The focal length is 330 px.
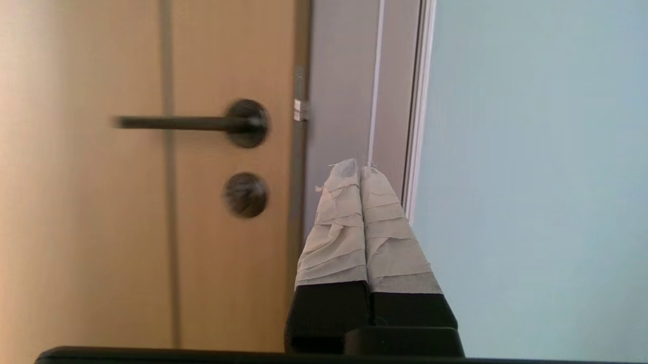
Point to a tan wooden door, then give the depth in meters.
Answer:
(102, 227), 0.421 meters

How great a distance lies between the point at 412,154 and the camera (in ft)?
1.446

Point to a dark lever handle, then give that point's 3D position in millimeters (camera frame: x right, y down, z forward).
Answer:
(187, 122), at (-157, -75, 371)

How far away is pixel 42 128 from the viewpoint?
0.398 m

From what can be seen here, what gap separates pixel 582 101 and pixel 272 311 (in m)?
0.429

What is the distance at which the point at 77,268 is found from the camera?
43.2 cm

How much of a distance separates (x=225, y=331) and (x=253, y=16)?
385 mm

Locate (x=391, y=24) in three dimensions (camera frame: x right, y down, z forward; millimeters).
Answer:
(89, -218, 432)

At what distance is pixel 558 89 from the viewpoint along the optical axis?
0.354 meters

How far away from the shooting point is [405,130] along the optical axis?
44.1 cm

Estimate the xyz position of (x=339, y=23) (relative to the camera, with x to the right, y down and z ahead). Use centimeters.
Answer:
(2.1, -22.9, 45.2)

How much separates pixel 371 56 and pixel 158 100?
27.8 cm

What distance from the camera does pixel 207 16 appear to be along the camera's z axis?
0.368 metres

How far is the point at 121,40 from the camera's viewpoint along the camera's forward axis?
0.383 m

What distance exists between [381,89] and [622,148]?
28.0 cm

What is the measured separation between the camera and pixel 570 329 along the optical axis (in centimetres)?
39.8
